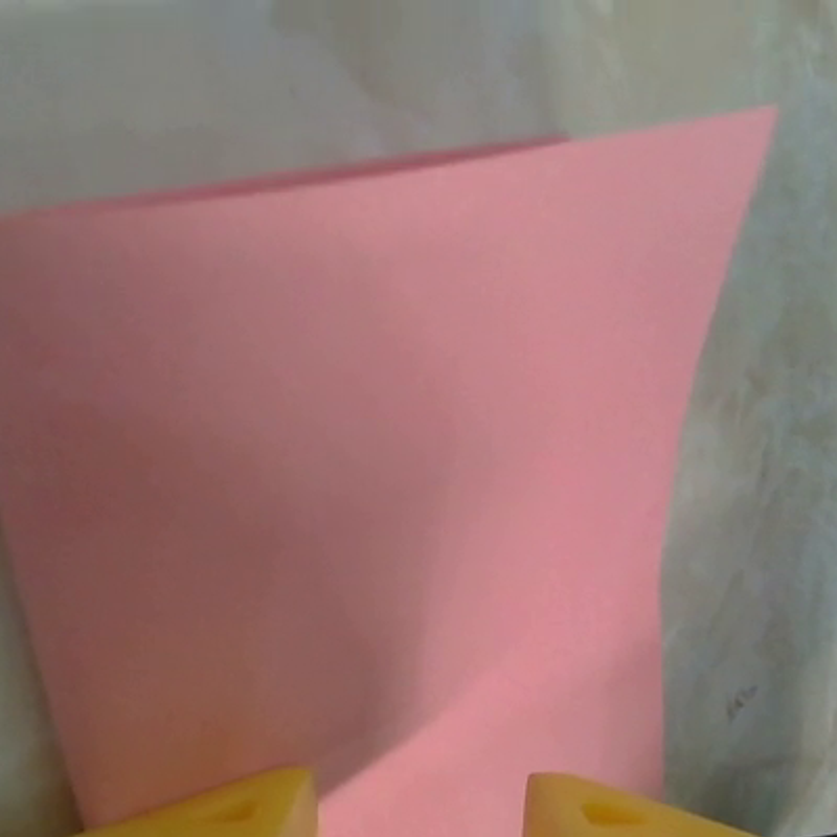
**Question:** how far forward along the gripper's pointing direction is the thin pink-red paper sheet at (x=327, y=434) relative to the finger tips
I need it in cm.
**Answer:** 1.8 centimetres

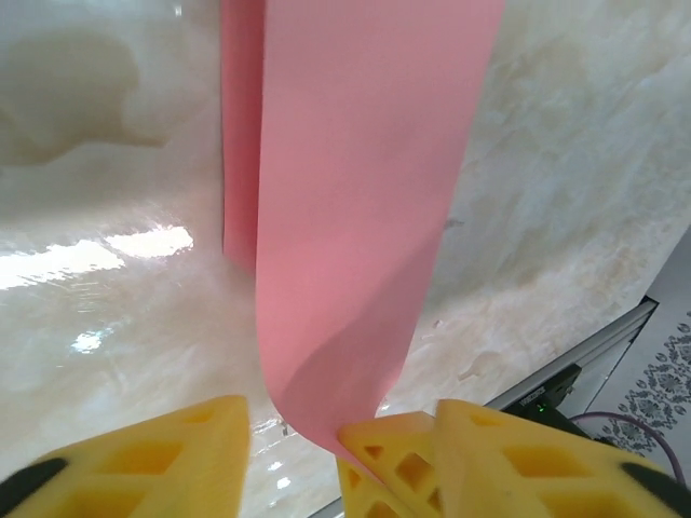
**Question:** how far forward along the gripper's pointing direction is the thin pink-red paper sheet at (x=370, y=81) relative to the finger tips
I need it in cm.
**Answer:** 7.3 centimetres

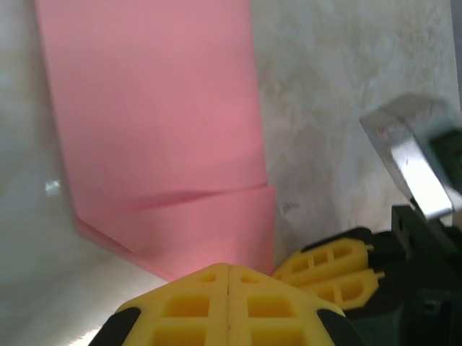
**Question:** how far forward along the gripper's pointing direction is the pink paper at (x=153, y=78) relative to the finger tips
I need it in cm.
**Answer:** 5.4 centimetres

